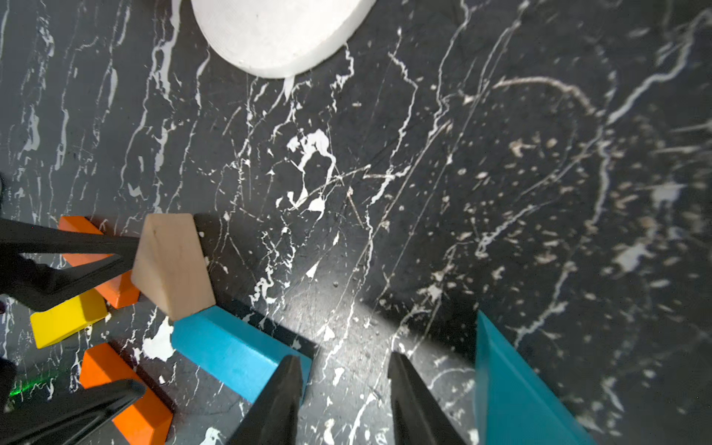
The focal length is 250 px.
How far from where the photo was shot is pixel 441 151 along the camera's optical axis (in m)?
0.110

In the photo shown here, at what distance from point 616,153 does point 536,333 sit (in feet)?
0.225

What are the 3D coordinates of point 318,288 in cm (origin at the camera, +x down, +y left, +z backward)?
(3.2, 1.5, -13.4)

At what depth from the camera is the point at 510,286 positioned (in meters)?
0.103

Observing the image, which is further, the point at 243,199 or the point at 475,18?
the point at 243,199

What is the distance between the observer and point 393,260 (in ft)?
0.393

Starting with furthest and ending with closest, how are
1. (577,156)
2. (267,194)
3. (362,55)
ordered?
(267,194) → (362,55) → (577,156)

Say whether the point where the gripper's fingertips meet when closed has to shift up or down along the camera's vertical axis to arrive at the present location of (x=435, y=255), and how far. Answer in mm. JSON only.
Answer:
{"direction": "up", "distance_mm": 38}

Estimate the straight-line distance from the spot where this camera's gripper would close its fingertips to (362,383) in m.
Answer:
0.041

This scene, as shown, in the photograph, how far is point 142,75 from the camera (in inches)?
7.03

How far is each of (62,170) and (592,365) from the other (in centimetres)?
38.2

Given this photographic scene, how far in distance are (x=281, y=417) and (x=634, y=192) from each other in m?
0.139

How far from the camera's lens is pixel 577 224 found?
94 millimetres

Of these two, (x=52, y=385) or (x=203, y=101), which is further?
(x=52, y=385)

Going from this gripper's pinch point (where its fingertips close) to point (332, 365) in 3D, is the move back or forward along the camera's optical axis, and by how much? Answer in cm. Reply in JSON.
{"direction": "forward", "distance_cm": 3.8}

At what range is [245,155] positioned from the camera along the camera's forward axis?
14.8 centimetres

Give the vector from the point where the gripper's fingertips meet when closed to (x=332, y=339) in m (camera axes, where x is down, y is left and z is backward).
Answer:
(0.006, 0.008, -0.037)

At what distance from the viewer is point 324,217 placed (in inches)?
5.18

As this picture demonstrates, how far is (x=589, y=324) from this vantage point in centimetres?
9.4

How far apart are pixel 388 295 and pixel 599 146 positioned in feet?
0.321

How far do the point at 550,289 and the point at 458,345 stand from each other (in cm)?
4.2

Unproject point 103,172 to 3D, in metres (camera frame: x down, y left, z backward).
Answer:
(-0.039, 0.194, -0.200)

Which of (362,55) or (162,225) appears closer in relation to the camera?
(362,55)

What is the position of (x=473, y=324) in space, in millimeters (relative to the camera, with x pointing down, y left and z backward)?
(40, -56, -108)

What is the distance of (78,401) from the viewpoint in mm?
94

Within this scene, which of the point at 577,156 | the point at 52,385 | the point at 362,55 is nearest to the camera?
the point at 577,156

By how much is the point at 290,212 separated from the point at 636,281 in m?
0.146
